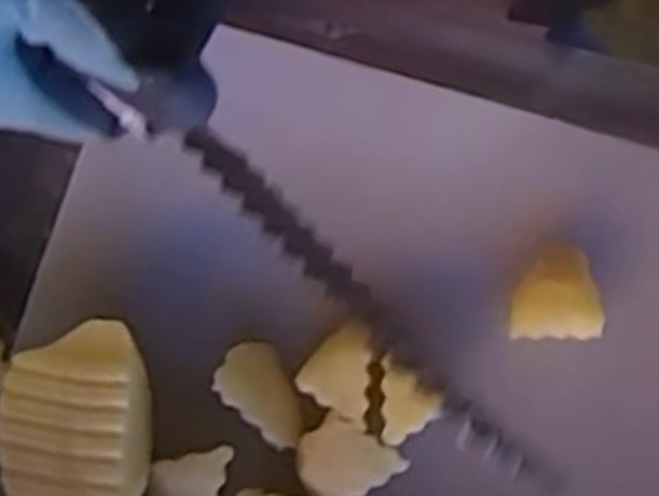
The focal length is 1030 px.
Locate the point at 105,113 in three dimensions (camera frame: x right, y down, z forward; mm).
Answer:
(-63, -38, 289)

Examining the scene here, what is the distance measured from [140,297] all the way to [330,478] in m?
0.092

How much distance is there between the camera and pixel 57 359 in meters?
0.343

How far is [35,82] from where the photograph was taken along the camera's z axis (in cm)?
27.5

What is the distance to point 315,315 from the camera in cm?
36.6

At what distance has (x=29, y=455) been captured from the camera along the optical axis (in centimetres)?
33.8

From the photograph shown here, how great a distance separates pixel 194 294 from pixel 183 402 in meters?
0.038

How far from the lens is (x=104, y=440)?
1.098 feet

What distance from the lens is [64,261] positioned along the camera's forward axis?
37.2 cm

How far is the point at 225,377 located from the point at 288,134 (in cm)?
8.5

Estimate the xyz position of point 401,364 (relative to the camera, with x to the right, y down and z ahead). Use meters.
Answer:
(0.024, 0.039, 0.349)

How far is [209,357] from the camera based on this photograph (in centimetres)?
36.6

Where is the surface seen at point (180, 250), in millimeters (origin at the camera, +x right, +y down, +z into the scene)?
(-53, 1, 370)

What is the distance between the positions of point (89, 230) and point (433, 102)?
0.132 meters

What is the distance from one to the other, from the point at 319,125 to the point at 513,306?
3.64 inches

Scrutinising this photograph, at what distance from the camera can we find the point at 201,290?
36.9cm

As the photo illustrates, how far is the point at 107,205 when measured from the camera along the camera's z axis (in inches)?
14.62

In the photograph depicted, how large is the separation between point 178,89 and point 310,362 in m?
0.131
